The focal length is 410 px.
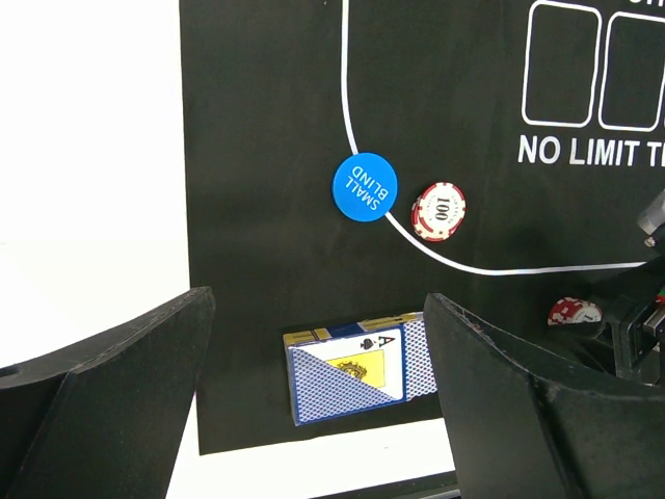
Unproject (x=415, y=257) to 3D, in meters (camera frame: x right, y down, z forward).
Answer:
(0.068, 0.003, 0.326)

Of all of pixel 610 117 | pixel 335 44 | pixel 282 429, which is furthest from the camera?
pixel 610 117

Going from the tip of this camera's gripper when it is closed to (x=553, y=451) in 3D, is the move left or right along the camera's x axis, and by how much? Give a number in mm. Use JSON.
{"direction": "right", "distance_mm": 39}

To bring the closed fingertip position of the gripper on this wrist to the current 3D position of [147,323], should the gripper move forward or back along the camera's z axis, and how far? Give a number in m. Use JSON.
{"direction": "back", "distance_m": 0.042}

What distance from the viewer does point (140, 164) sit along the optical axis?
263 millimetres

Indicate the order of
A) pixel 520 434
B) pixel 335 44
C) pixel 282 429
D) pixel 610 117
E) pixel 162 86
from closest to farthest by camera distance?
pixel 520 434, pixel 162 86, pixel 335 44, pixel 282 429, pixel 610 117

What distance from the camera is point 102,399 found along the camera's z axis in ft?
0.267

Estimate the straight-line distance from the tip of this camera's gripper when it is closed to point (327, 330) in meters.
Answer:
0.166

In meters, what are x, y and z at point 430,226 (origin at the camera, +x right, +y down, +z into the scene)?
(0.077, -0.022, 0.315)

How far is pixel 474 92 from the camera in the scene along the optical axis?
316mm

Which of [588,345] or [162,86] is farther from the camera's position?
[588,345]

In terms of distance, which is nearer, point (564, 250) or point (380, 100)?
point (380, 100)

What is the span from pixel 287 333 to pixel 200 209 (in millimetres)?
111

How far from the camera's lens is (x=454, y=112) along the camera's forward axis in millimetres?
314

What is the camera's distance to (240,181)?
0.921ft

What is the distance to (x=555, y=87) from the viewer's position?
334 millimetres

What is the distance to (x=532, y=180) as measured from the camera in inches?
13.53

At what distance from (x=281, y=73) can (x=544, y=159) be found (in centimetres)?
23.0

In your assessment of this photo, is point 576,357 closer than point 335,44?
No

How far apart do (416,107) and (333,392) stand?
0.728 ft

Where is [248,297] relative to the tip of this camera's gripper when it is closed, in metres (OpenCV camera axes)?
(-0.054, 0.015, 0.147)

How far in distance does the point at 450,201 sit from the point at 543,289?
0.134m

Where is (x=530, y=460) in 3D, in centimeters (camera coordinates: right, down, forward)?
(3.4, 3.5, 7.0)

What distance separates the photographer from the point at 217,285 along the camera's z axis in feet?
0.947

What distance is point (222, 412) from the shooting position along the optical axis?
1.005 feet

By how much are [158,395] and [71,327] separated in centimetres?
20.6

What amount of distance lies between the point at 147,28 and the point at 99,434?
0.253m
